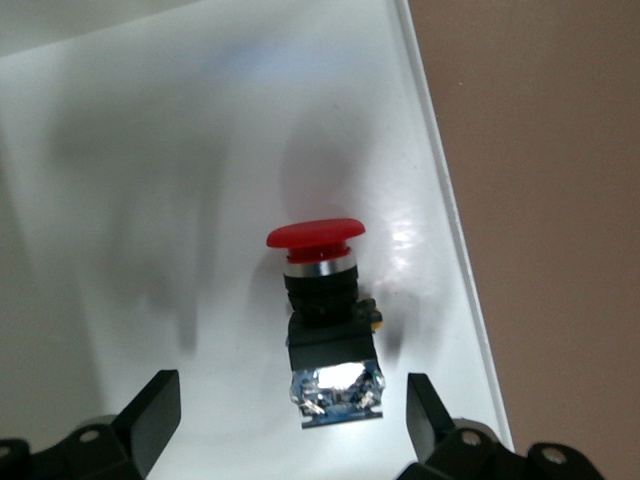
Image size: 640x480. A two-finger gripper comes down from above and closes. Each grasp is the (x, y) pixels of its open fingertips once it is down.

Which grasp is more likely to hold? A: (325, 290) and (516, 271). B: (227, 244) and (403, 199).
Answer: B

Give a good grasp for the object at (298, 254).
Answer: [[263, 322], [404, 303]]

